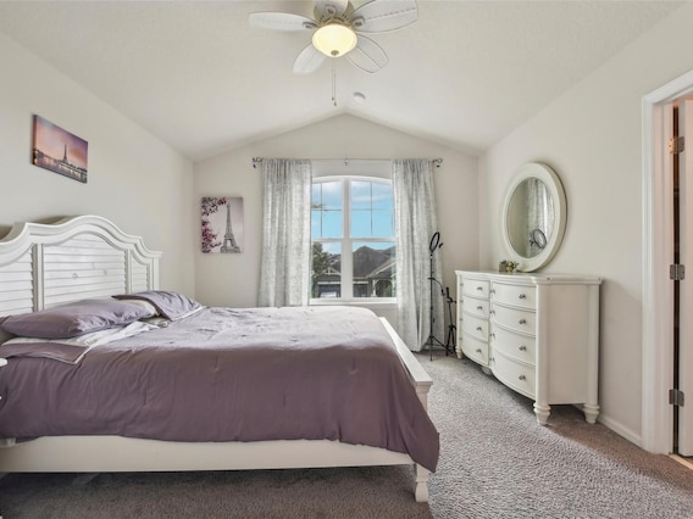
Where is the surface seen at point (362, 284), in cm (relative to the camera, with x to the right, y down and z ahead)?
(22, 32, 437)

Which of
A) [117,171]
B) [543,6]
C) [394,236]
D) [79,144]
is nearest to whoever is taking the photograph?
[543,6]

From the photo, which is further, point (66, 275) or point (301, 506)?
point (66, 275)

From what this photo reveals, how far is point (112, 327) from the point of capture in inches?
77.1

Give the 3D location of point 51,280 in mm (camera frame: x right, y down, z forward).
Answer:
(-1742, 126, 2031)

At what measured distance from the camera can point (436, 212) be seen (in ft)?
13.8

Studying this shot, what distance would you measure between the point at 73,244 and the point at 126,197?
860 mm

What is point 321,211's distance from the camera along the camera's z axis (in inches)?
171

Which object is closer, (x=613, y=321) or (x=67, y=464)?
(x=67, y=464)

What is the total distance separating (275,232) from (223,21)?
2.24 meters

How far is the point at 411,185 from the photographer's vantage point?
13.7 ft

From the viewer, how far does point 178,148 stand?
3760 mm

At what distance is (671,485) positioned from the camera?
166 cm

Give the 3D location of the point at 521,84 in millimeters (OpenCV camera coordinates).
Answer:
(1423, -1422, 2726)

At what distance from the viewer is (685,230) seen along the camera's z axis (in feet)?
6.19

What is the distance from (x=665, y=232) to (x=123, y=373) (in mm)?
2948

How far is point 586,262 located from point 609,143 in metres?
0.84

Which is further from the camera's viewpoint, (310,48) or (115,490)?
(310,48)

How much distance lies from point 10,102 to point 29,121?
0.43 feet

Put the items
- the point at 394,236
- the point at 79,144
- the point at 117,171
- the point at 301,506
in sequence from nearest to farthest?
the point at 301,506
the point at 79,144
the point at 117,171
the point at 394,236

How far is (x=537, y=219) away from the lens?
10.0 ft

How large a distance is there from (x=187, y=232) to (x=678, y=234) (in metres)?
4.34

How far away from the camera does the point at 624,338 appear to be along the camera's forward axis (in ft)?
6.98
